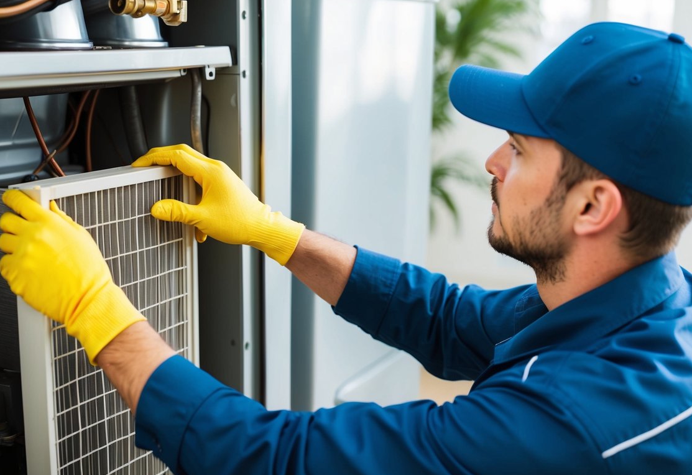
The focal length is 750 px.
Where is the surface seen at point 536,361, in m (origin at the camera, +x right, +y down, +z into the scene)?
(0.26, 0.17, 1.02)

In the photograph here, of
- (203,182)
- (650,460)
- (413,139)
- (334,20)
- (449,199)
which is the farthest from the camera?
(449,199)

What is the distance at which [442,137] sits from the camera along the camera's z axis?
3.92 m

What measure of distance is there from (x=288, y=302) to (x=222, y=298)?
6.0 inches

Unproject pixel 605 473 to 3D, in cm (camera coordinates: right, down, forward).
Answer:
(32, 29, 92)

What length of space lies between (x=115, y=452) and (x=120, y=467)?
0.02 m

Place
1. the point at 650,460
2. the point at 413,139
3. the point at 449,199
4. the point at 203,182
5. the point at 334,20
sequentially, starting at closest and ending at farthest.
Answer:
the point at 650,460 < the point at 203,182 < the point at 334,20 < the point at 413,139 < the point at 449,199

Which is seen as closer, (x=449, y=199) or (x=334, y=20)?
(x=334, y=20)

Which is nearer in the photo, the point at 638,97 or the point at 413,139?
the point at 638,97

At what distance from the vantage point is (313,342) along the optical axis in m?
1.62

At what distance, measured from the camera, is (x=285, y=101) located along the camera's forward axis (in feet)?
4.56

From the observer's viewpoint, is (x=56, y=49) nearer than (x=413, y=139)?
Yes

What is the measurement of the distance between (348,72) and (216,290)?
54 centimetres

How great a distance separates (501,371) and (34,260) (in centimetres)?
68

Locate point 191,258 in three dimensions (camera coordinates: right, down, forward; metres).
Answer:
(-0.25, 0.03, 1.22)

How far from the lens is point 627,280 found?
106 cm

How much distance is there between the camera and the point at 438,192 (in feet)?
11.9

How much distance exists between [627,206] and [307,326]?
0.77 meters

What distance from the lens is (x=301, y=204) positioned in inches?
61.8

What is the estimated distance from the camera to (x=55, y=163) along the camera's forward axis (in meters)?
1.26

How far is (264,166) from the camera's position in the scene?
1.36 m

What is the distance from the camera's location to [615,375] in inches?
37.7

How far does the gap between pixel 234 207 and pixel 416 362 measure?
3.54 feet
